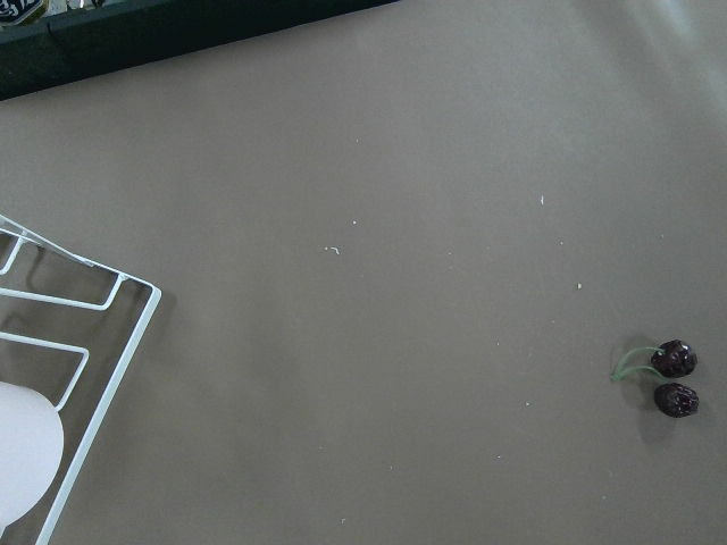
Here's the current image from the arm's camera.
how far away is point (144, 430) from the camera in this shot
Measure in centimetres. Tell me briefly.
About 35.7 centimeters.
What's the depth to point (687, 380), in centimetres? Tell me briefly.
Depth: 38.1 centimeters.
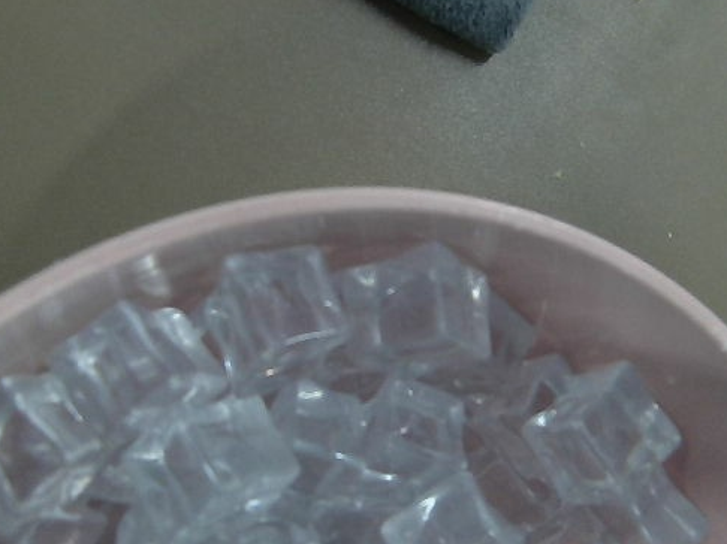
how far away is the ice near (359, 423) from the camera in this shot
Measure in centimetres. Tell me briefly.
About 16.5 centimeters.
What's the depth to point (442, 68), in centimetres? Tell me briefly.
Depth: 21.6 centimeters.
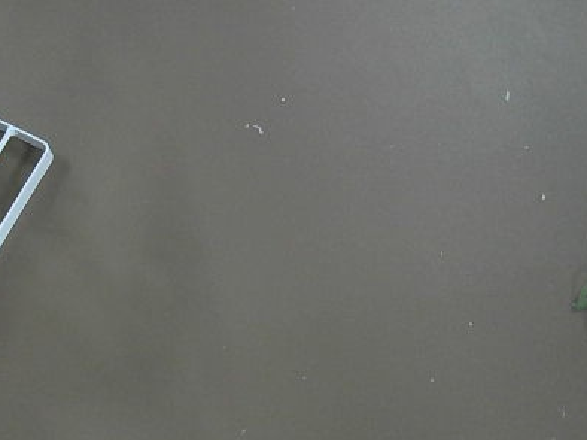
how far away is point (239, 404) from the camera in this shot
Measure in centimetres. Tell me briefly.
About 38.7 centimeters.
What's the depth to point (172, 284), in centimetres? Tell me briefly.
Depth: 40.3 centimeters.
